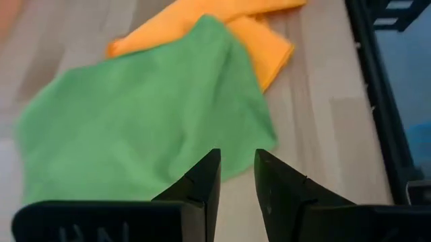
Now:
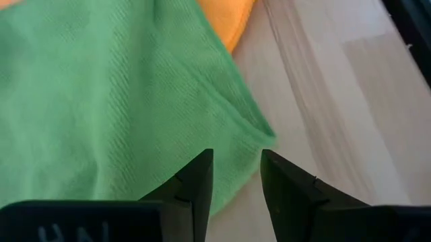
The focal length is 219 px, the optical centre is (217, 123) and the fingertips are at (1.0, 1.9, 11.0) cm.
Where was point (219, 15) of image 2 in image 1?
[261, 70]
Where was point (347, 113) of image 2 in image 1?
[322, 138]
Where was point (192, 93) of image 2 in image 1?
[238, 110]
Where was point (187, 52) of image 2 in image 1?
[239, 88]
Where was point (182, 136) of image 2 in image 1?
[229, 132]
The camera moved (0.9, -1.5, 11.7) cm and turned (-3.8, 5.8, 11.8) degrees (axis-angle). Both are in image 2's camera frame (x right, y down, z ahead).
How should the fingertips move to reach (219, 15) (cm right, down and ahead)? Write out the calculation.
Match in image 1: (261, 70)
Lens distortion: small
With the camera's turn undone = (261, 70) rotated by (3.8, -5.8, -11.8) degrees = (226, 49)
Shift in y = 49 − 15 = 34 px
Pixels from centre = 49 − 123 = -74 px
Depth = (focal length × move down − pixels from centre × move ahead) / shift = (219 × (-1.5) − (-74) × 11.7) / 34 = (-328.5 − (-865.8)) / 34 = 537.3 / 34 = 15.8 cm
Right of the camera = (x − centre x) × depth / focal length = (219 − 217) × 15.8 / 219 = 0.1 cm
Down from the camera = (y − centre y) × depth / focal length = (15 − 123) × 15.8 / 219 = -7.8 cm
Offset = (right, down, depth) − fingertips = (0.1, -7.8, 15.8) − (1.0, 1.9, 11.0) = (-0.9, -9.7, 4.8) cm
Between the fingers? no
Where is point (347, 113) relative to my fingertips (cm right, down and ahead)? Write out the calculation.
Match in image 1: (322, 138)
Lens distortion: small
With the camera's turn undone = (322, 138) rotated by (3.8, -5.8, -11.8) degrees = (295, 105)
Shift in x = 295 − 347 = -52 px
Pixels from centre = 295 − 217 = 78 px
Depth = (focal length × move right − pixels from centre × move ahead) / shift = (219 × 0.9 − 78 × 11.7) / (-52) = (197.1 − 912.6) / (-52) = -715.5 / (-52) = 13.8 cm
Right of the camera = (x − centre x) × depth / focal length = (347 − 217) × 13.8 / 219 = 8.2 cm
Down from the camera = (y − centre y) × depth / focal length = (113 − 123) × 13.8 / 219 = -0.6 cm
Offset = (right, down, depth) − fingertips = (8.2, -0.6, 13.8) − (1.0, 1.9, 11.0) = (7.2, -2.5, 2.8) cm
Between the fingers? no
